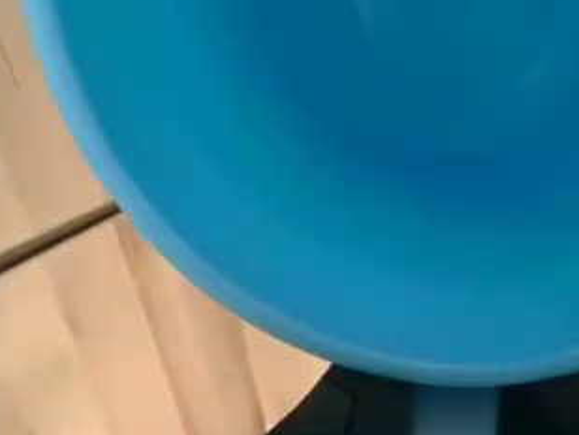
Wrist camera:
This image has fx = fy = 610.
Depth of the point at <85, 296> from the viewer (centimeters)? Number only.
31.9
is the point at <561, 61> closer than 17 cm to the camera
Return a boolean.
True
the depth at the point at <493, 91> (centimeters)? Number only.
12.6
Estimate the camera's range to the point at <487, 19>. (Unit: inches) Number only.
5.0
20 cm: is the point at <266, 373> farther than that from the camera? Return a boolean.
True
